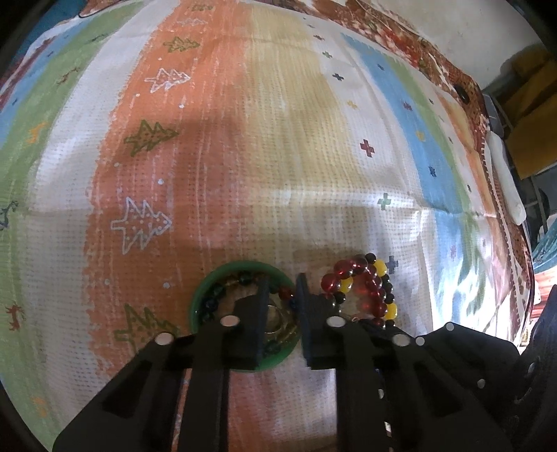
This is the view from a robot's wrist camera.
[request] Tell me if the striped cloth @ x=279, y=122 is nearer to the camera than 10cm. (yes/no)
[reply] No.
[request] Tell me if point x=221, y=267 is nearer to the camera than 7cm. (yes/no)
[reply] No.
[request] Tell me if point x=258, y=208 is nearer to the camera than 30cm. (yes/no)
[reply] Yes.
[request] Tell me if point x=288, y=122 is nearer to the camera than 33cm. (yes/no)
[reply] Yes.
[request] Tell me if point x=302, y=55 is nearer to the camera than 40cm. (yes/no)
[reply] Yes.
